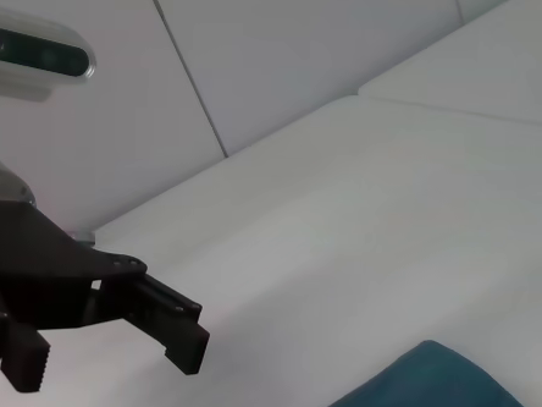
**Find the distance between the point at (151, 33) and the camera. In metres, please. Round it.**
0.86 m.

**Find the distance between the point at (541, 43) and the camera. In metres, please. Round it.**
0.81 m.

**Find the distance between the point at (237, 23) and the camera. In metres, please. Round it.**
0.89 m.

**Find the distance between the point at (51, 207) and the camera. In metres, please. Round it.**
0.87 m.

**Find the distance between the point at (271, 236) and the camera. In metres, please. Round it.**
0.66 m.

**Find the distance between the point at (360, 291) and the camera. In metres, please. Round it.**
0.52 m.

